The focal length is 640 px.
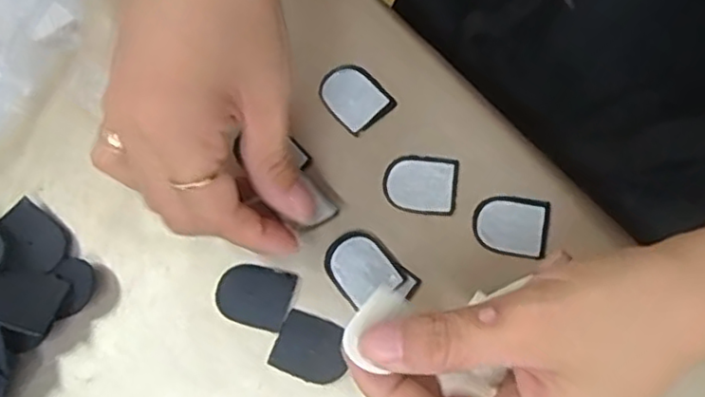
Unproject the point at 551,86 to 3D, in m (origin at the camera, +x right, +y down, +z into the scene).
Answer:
(0.127, -0.070, 0.406)

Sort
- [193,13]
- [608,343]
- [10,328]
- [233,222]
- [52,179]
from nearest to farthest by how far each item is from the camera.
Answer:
[608,343], [193,13], [233,222], [10,328], [52,179]

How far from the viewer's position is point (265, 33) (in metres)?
0.242

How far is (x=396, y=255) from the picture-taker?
29.6 cm

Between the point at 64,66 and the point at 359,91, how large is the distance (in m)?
0.145

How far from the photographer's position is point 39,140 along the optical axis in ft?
1.075

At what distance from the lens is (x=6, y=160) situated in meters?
0.325

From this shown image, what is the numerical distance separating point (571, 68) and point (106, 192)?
0.276 meters

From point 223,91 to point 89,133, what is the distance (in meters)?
0.122

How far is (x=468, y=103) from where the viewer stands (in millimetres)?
324

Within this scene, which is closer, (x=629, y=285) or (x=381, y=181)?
(x=629, y=285)

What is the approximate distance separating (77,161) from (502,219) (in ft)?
0.673

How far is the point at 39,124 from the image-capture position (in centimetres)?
32.9

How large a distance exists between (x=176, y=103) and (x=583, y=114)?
0.882 ft

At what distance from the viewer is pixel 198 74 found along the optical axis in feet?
0.747

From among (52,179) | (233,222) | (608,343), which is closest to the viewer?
(608,343)

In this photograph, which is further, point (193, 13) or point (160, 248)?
point (160, 248)

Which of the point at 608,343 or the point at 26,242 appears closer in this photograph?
the point at 608,343

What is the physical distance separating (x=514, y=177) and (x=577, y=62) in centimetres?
13.1

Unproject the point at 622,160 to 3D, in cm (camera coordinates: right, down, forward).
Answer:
(16.7, -2.4, 38.7)

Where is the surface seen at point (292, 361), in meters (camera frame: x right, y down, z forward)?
(-0.026, 0.072, 0.284)

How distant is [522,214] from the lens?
0.293m

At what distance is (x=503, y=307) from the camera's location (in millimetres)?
195
